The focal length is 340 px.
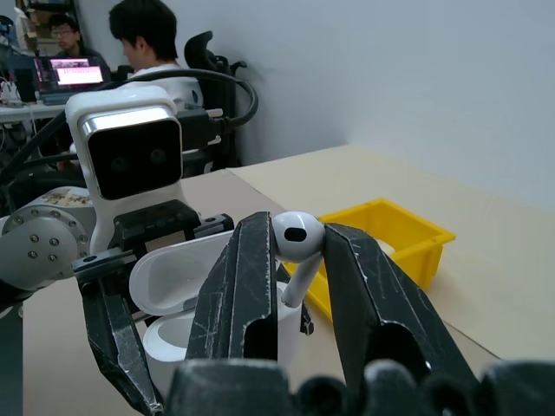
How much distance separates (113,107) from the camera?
0.488ft

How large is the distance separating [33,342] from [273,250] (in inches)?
14.71

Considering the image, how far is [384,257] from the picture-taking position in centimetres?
7.4

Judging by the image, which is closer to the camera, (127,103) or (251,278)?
(251,278)

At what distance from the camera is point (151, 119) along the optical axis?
0.494 ft

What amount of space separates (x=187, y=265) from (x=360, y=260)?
9.4 centimetres

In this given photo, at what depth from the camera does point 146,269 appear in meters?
0.138

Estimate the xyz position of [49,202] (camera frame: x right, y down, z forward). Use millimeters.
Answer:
(-147, -2, 223)

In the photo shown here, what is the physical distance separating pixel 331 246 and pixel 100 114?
11.6cm

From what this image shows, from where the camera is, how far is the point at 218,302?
63 mm

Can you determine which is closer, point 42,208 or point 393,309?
point 393,309

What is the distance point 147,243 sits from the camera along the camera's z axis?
15.5cm

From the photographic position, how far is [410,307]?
6.3 cm

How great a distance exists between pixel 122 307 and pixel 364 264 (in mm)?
104

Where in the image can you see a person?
[160,35]

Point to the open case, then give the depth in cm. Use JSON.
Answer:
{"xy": [178, 299], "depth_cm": 14.2}

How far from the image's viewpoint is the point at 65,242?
22.6 centimetres

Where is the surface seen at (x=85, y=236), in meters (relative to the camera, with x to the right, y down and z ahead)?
(-0.127, 0.021, 0.230)

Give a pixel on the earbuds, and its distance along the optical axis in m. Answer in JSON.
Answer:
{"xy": [295, 242], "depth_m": 0.094}

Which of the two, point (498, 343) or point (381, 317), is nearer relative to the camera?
point (381, 317)
